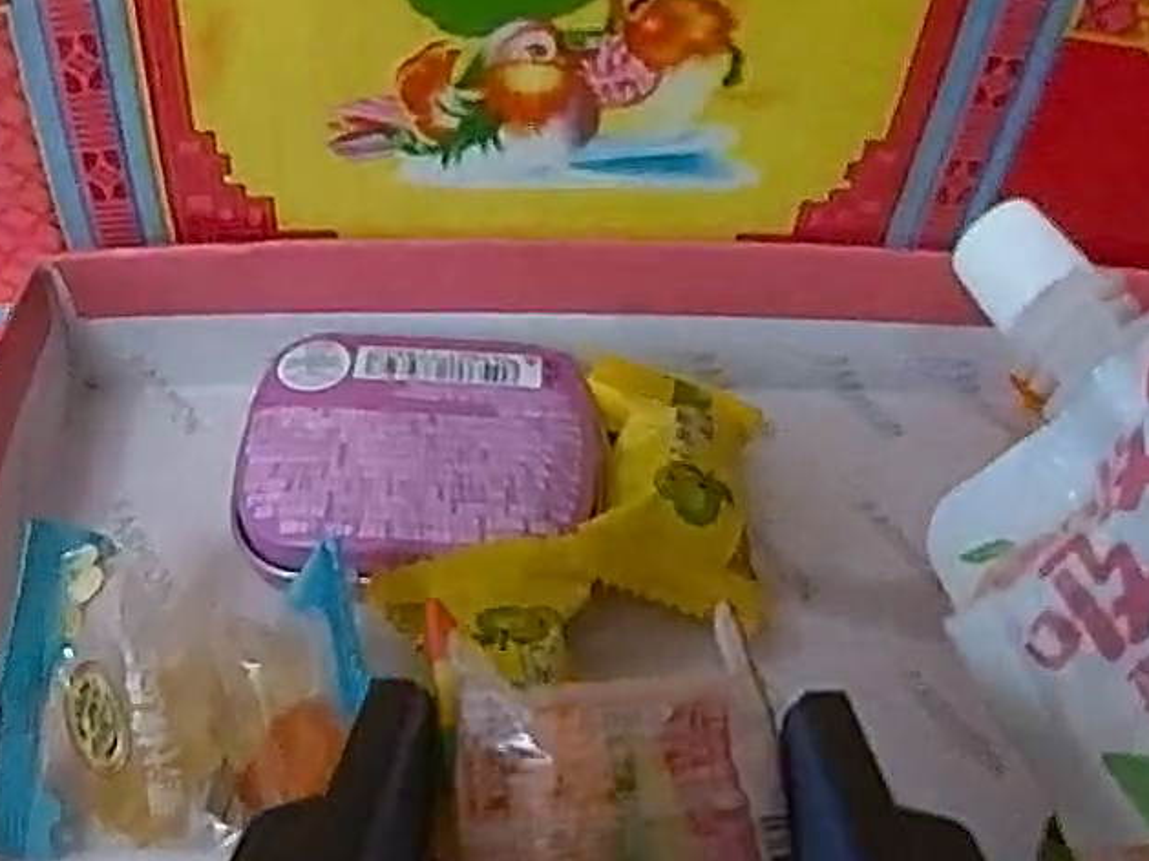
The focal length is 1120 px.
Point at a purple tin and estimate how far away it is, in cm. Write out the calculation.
Pixel: (386, 445)
Edge pixels: (238, 454), (601, 454)
Size in the image = 601 - 238 = 363 px
Physical size ≈ 5.8 cm
Depth = focal length * physical size / size in the image = 1120 * 5.8 / 363 = 17.9 cm
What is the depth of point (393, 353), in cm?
18.8
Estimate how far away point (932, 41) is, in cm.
16.7
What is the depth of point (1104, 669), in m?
0.113
